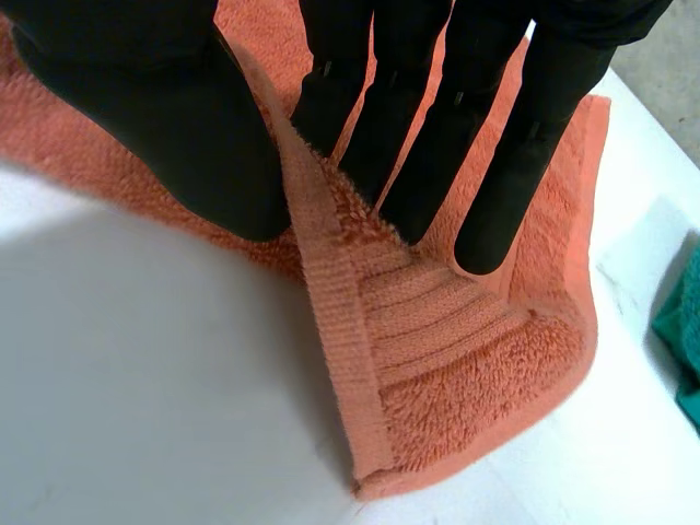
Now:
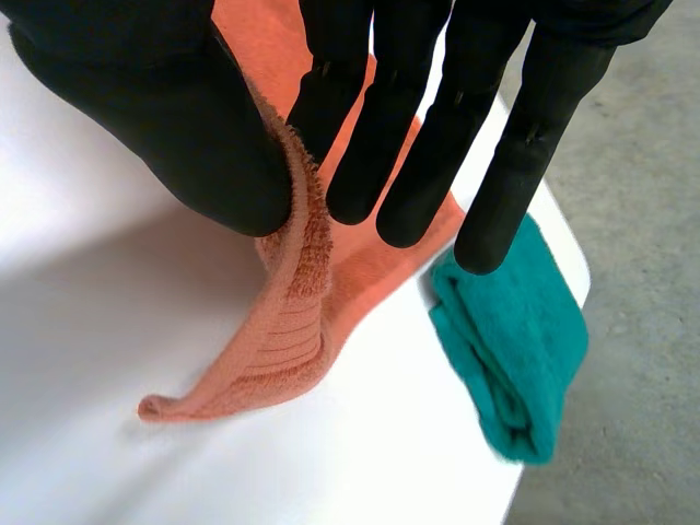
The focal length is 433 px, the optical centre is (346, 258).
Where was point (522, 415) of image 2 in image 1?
out of view
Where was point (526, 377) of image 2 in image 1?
out of view
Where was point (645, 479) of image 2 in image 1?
out of view
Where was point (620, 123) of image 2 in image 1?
out of view
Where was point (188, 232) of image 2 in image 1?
[303, 339]
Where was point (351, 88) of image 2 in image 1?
on the gripper
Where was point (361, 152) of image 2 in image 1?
moved
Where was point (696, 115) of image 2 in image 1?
out of view
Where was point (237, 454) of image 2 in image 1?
out of view
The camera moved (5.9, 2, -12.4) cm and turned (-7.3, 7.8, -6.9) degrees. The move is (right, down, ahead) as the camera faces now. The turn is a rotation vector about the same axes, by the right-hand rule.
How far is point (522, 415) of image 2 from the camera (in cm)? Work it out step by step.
Same point in image 1: out of view, so can't triangulate
Estimated depth ≈ 34.9 cm
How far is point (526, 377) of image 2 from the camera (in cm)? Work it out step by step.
Same point in image 1: out of view, so can't triangulate
Estimated depth ≈ 33.6 cm
